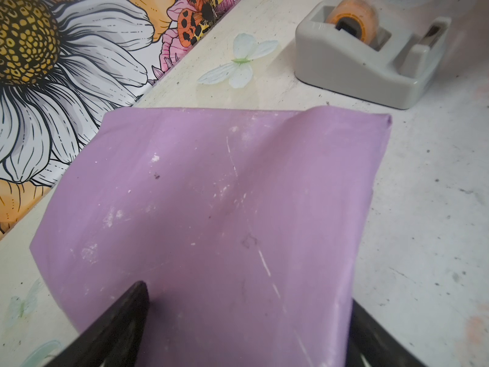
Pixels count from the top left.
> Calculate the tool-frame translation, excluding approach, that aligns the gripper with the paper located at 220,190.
left: 0.3 in, then up: 1.3 in
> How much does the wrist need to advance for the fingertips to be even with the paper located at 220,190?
about 1.3 in
